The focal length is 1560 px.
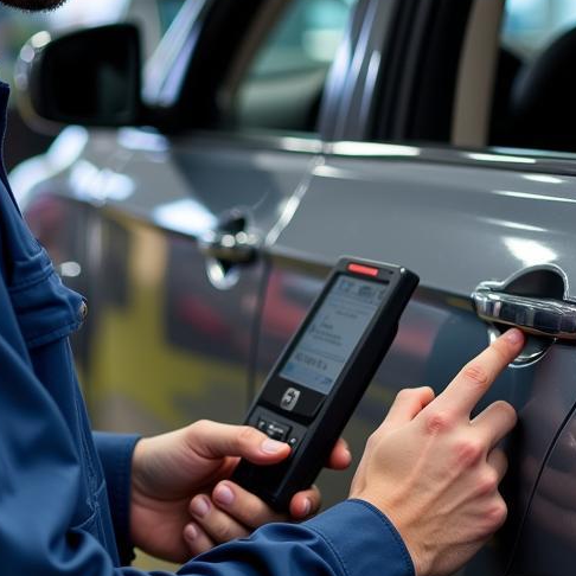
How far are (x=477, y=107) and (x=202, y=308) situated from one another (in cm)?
49

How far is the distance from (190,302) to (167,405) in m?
0.20

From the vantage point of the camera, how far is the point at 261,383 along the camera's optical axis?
2014 mm

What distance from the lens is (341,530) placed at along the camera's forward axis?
1.29 meters

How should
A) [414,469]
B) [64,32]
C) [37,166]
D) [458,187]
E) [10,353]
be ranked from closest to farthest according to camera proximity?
[10,353]
[414,469]
[458,187]
[64,32]
[37,166]

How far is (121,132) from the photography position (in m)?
2.99

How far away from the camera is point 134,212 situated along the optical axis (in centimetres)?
262

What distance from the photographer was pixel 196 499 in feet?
5.42

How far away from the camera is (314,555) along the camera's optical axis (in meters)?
1.26

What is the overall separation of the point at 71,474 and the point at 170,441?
23.0 inches

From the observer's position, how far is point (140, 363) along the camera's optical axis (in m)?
2.52

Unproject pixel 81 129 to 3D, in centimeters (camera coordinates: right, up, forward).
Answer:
(-46, 35, 344)

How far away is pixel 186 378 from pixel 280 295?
379mm

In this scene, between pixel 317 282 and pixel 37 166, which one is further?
pixel 37 166

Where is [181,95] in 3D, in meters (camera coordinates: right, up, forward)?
(-0.19, 0.34, 2.74)

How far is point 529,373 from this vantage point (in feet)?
4.66

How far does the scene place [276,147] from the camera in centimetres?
231

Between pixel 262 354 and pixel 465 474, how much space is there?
0.69 m

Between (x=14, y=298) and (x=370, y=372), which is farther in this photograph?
(x=370, y=372)

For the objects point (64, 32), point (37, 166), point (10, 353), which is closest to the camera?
point (10, 353)

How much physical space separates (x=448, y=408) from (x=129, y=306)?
1.30 metres

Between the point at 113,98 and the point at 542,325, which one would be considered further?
the point at 113,98

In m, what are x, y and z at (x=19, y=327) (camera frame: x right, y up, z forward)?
(-0.20, -0.03, 1.18)
